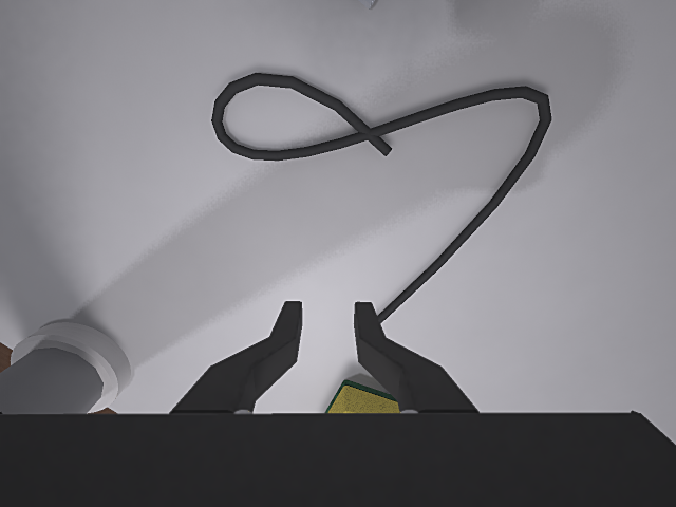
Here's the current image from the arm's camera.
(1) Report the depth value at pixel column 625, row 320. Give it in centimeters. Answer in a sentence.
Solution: Pixel column 625, row 320 sits 25.3 cm from the camera.
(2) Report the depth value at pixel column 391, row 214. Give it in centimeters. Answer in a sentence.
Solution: Pixel column 391, row 214 sits 21.8 cm from the camera.
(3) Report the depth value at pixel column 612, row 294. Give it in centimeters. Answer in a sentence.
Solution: Pixel column 612, row 294 sits 24.3 cm from the camera.
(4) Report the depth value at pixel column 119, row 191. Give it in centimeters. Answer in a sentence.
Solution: Pixel column 119, row 191 sits 21.2 cm from the camera.
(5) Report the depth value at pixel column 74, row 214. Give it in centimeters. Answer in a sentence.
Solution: Pixel column 74, row 214 sits 21.8 cm from the camera.
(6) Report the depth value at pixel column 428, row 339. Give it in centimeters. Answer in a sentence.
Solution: Pixel column 428, row 339 sits 26.0 cm from the camera.
